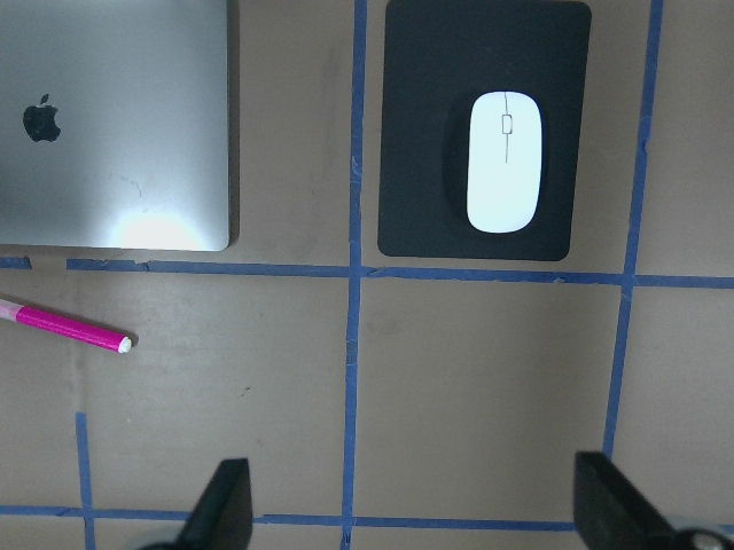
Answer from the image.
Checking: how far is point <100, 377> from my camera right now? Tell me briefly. About 0.483 meters from the camera.
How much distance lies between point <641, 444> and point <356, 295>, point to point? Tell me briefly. Looks like 0.300 meters.
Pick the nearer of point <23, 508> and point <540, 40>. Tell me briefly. Looks like point <540, 40>.
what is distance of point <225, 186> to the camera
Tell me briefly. 0.444 meters from the camera.
